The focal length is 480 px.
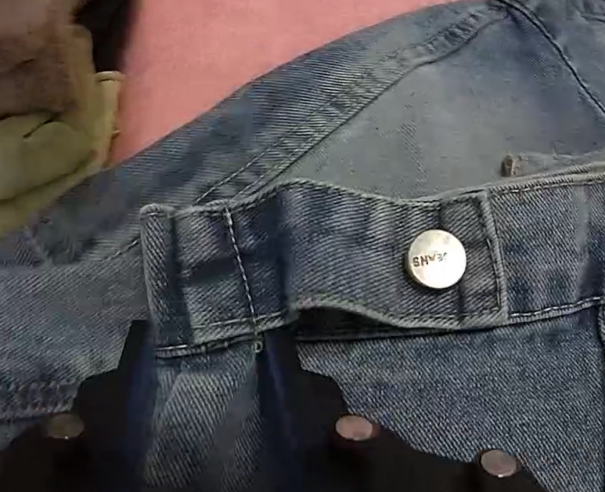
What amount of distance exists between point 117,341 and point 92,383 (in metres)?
0.024

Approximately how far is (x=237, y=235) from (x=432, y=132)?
72 millimetres

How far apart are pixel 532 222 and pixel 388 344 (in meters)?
0.055

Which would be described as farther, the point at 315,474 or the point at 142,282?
the point at 142,282

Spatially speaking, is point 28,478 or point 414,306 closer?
point 28,478

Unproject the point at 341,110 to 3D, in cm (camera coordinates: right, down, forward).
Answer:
(1.3, -4.0, 14.0)

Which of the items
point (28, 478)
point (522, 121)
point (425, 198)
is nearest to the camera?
point (28, 478)

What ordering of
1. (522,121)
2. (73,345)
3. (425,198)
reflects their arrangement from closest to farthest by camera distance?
(73,345) → (425,198) → (522,121)

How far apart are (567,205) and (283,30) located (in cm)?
12.1

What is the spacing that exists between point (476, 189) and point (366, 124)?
3.8cm

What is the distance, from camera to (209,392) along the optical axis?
0.354 ft

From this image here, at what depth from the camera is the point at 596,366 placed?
0.121 metres

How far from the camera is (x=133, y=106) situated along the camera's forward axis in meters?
0.151

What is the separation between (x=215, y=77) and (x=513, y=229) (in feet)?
0.360

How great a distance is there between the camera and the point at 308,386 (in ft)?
0.308

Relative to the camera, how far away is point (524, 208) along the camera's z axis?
12.8 centimetres

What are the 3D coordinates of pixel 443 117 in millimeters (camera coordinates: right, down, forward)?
(47, -40, 149)

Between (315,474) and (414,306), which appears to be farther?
(414,306)

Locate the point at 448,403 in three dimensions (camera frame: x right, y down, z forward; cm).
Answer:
(3.8, 4.0, 11.5)

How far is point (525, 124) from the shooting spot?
0.157m

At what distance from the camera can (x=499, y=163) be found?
146 mm

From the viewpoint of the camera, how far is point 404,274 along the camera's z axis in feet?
0.393

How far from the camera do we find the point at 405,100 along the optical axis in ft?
0.485
